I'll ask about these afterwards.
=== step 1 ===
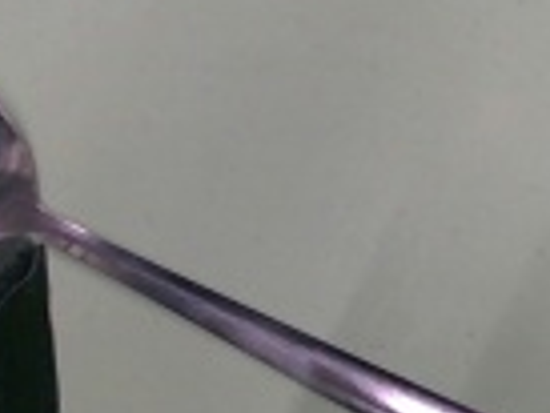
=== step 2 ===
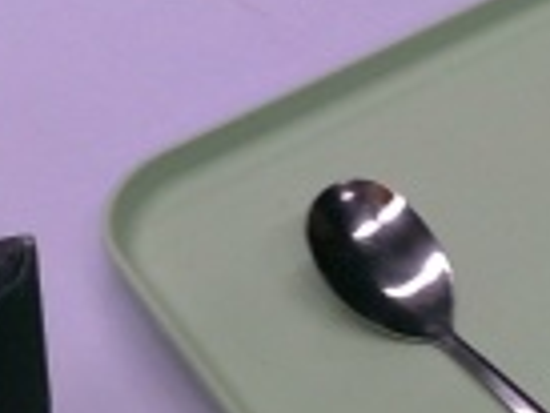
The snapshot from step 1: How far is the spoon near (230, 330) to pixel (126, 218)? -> 32 mm
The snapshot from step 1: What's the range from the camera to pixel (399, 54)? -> 157 mm
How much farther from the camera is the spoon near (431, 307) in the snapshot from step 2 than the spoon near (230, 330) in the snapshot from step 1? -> 82 mm
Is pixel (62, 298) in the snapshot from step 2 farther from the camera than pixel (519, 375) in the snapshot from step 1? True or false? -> True
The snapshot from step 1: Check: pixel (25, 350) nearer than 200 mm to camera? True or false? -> True
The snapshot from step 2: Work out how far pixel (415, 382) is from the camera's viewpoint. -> 220 mm
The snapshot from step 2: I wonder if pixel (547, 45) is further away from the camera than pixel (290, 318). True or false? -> True
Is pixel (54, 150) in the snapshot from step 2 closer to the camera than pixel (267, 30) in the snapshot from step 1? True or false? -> False
